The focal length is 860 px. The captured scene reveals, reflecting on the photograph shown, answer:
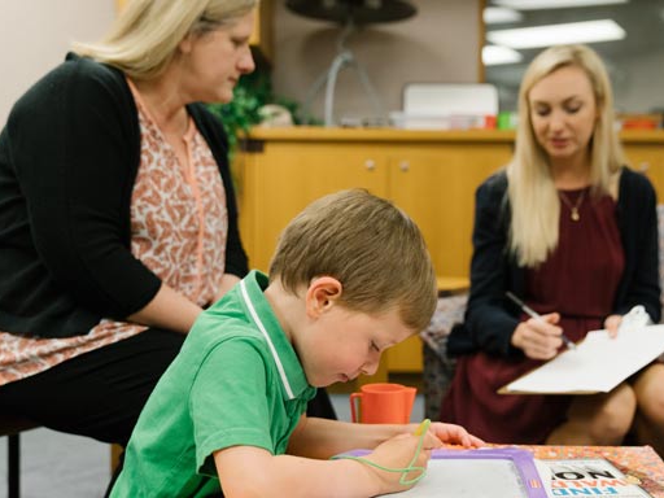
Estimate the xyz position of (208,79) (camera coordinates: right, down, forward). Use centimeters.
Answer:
(-21, -29, 146)

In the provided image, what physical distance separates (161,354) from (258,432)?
1.83ft

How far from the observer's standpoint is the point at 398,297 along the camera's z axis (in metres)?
0.84

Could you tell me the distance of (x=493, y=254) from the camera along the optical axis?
189 centimetres

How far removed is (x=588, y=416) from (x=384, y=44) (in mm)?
2672

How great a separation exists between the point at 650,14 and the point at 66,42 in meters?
2.49

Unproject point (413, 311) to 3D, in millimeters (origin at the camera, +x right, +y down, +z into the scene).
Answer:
(80, 62, 850)

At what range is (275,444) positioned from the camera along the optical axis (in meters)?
0.89

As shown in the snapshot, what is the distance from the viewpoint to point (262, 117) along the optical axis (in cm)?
352

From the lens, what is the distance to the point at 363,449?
99 cm

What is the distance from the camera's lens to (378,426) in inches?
39.7

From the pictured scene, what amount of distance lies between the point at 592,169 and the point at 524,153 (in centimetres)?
15

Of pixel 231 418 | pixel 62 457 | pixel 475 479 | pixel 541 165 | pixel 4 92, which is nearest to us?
pixel 231 418

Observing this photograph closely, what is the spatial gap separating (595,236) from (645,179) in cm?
20

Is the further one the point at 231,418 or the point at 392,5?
the point at 392,5

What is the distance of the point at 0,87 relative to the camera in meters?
2.99

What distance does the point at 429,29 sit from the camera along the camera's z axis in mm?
3941

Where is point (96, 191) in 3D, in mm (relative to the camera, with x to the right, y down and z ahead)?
(-352, -87, 1304)

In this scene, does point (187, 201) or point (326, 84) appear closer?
point (187, 201)

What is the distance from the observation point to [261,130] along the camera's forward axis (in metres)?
3.45

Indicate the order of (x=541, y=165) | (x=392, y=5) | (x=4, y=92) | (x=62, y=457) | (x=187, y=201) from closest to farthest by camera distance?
1. (x=187, y=201)
2. (x=541, y=165)
3. (x=62, y=457)
4. (x=4, y=92)
5. (x=392, y=5)

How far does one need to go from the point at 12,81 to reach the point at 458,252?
177 cm

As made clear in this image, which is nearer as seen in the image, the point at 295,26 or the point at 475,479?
the point at 475,479
